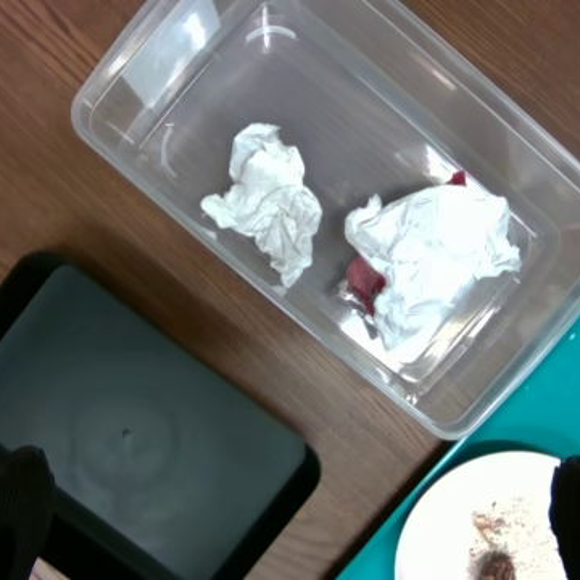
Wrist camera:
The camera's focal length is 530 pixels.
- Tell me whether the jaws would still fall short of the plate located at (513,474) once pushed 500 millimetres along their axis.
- no
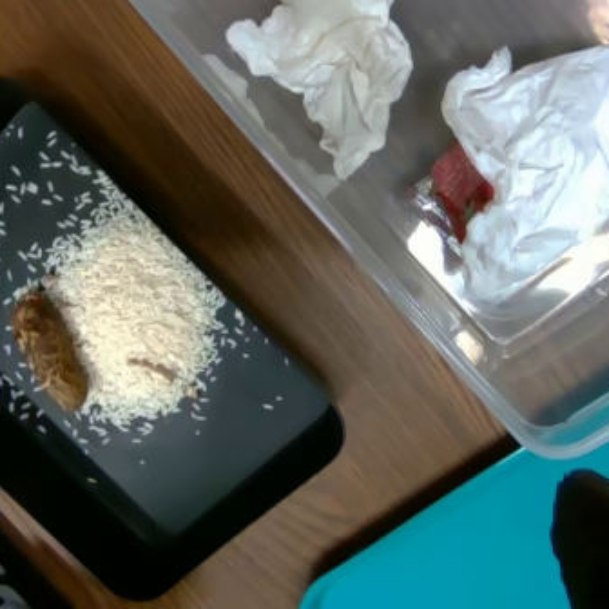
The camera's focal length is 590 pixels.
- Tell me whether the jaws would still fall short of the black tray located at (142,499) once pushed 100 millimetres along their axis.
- yes
